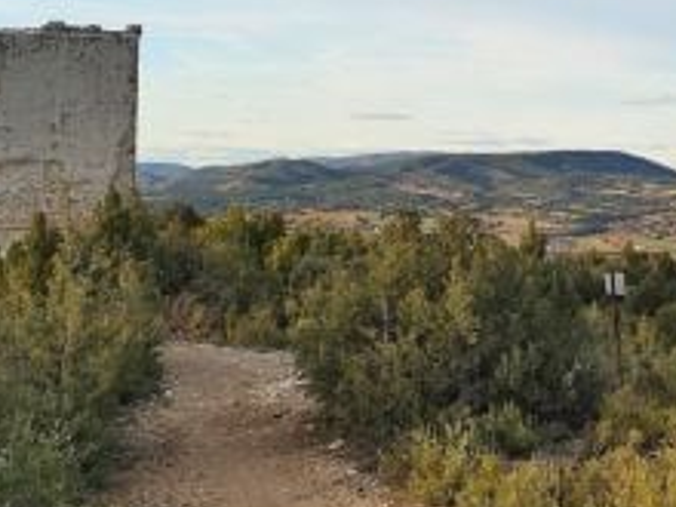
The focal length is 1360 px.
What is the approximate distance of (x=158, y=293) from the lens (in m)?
18.9

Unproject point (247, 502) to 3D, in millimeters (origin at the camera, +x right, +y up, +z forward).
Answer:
(-628, -1794, 10210)

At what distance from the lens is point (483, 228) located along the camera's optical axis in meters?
14.0

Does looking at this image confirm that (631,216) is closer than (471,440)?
No

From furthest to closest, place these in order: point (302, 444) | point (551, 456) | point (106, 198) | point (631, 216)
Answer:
point (631, 216)
point (106, 198)
point (302, 444)
point (551, 456)

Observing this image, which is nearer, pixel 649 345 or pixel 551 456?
pixel 551 456

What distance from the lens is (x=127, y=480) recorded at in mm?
10847

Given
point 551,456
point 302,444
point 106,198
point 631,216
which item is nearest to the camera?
point 551,456

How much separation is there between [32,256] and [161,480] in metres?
7.01

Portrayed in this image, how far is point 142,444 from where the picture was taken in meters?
12.0

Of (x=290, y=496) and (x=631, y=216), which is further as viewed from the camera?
(x=631, y=216)

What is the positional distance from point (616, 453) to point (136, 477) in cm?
388

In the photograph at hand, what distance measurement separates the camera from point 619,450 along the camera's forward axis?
30.2 feet

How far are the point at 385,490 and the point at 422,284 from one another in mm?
2301

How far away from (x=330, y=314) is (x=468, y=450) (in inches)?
90.7

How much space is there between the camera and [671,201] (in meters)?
72.0

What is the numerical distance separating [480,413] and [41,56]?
1336 cm

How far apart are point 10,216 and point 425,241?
11378 mm

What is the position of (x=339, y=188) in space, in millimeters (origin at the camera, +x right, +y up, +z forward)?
(151, 3517, 75037)

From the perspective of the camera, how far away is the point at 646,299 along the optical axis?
84.1 feet

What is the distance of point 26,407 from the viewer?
33.5 feet

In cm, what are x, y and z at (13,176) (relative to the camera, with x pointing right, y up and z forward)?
(-500, 123, 2245)

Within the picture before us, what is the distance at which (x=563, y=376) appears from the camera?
36.3ft
